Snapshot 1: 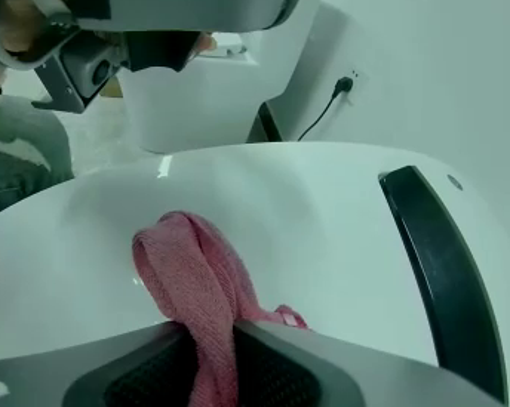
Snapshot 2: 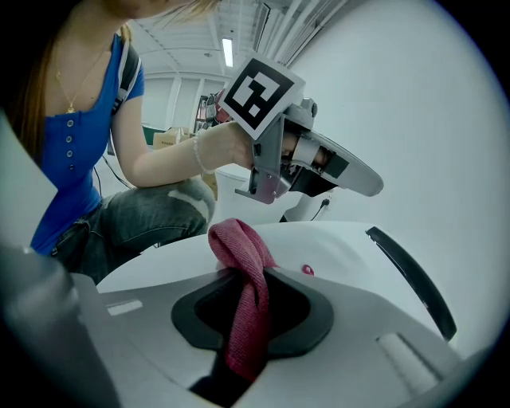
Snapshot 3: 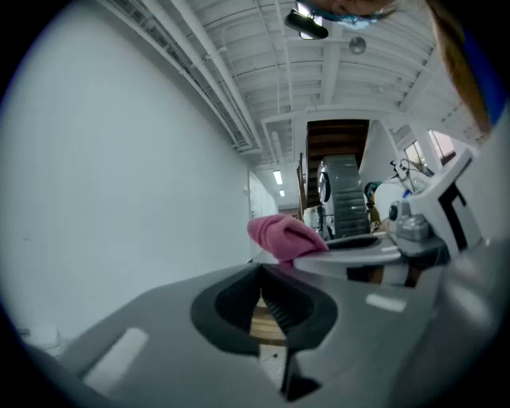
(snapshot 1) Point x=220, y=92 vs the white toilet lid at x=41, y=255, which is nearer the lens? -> the white toilet lid at x=41, y=255
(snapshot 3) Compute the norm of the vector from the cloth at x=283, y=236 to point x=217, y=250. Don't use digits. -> one hundred forty centimetres
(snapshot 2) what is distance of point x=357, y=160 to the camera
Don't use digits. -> eight centimetres
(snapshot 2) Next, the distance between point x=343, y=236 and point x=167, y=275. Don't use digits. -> twenty-eight centimetres
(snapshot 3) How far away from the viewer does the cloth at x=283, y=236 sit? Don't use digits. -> ten centimetres
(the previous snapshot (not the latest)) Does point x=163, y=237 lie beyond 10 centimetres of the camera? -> yes
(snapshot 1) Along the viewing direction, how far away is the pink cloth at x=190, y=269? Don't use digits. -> ten centimetres
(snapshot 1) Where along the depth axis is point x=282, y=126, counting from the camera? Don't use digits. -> eighty-five centimetres
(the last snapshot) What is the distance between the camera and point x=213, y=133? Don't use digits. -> one hundred forty-five centimetres
